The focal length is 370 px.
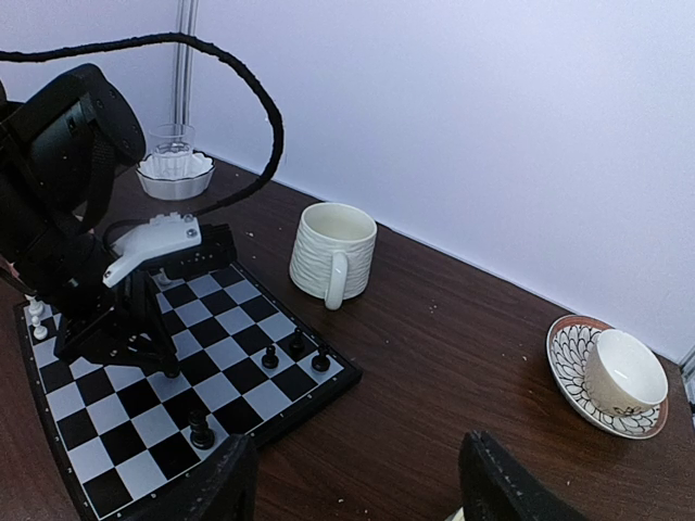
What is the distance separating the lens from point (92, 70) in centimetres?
14.7

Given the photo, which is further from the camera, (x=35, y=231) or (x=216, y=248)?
(x=216, y=248)

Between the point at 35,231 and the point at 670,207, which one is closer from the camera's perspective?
the point at 35,231

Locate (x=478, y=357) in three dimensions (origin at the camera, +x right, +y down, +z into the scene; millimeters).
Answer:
(149, 118, 409)

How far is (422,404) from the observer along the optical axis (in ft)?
1.119

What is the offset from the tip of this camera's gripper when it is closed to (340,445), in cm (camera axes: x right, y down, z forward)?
(-1.2, 10.7, 19.7)

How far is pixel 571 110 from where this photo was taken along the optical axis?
0.439 metres

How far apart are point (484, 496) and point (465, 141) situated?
1.756 feet

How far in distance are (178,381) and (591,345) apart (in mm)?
516

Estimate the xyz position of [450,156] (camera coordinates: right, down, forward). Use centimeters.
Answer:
(15.4, -15.9, 55.4)

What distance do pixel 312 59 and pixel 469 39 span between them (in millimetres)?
274

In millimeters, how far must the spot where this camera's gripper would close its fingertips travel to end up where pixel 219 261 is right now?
187

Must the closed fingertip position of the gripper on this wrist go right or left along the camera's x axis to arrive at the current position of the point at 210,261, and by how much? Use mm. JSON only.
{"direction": "left", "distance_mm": 100}

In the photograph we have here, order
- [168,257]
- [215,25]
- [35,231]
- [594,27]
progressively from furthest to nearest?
1. [215,25]
2. [594,27]
3. [168,257]
4. [35,231]

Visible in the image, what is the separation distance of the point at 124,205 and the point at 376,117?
442 mm

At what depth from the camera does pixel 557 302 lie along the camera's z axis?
1.851 ft

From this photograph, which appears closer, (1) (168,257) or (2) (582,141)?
(1) (168,257)

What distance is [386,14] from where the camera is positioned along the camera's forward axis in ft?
1.628

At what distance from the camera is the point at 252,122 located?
0.695 metres

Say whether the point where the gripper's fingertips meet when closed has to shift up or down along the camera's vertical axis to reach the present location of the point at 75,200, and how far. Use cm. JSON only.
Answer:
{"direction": "up", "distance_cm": 8.6}

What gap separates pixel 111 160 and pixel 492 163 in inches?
20.18

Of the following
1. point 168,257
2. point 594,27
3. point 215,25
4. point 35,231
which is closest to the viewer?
point 35,231

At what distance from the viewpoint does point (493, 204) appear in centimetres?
55.3

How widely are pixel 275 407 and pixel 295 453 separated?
43 mm

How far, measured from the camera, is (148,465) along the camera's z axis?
21.7cm

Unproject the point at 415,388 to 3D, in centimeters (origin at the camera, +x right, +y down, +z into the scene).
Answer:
(6.4, 13.4, 35.8)

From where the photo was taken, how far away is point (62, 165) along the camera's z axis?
145 millimetres
